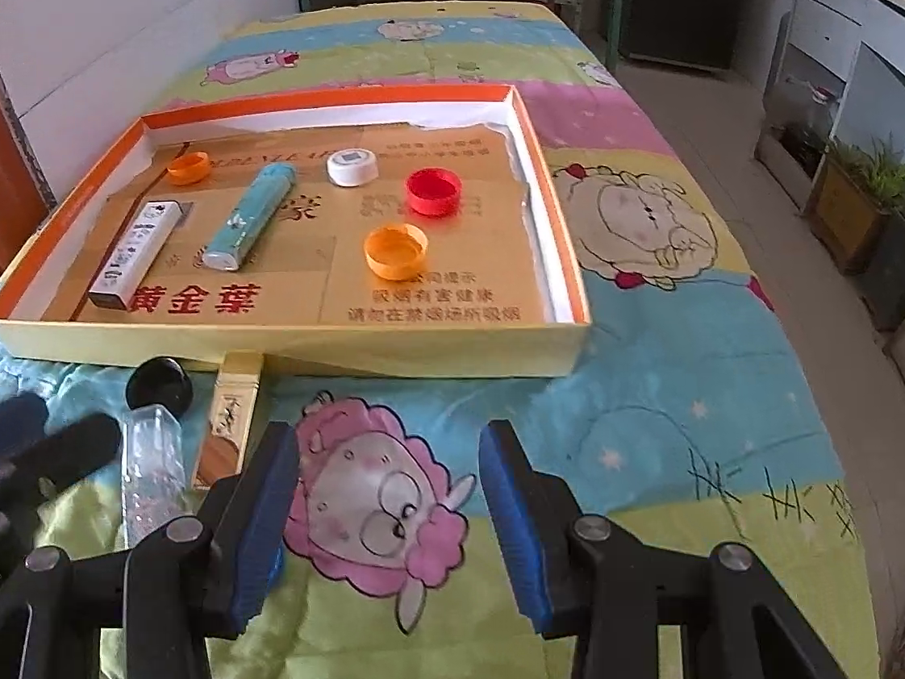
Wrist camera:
Query: The teal lighter doesn't move. Which way, right or left, does the red cap seen at [431, 187] need to travel in the image to reach it?
Result: left
Query: In terms of width, is the red cap seen at [431, 187] larger than 2 cm? Write 1 for yes and 0 for no.
Result: 1
